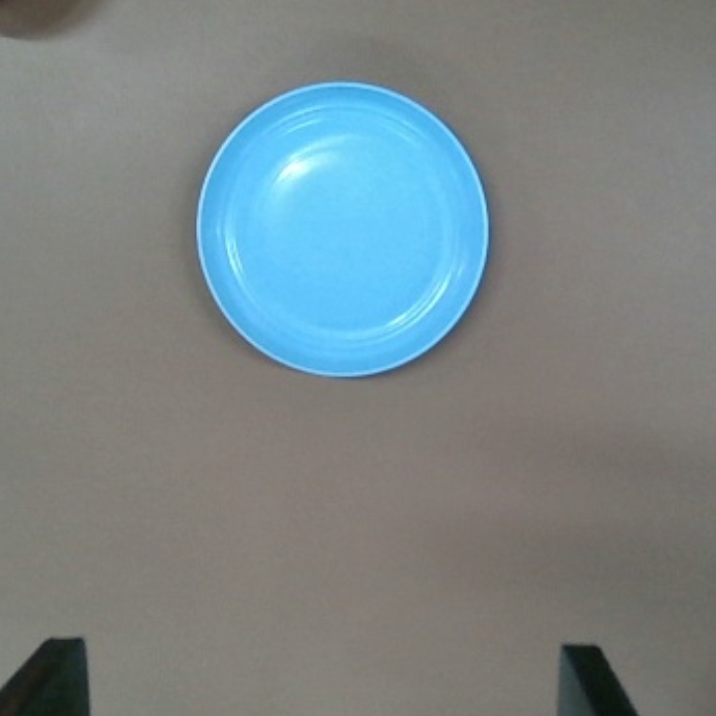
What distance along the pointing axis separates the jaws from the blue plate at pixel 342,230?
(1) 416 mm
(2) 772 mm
1

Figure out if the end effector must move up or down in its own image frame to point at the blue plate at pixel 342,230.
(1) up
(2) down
1

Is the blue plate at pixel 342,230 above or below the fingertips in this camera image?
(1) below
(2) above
2

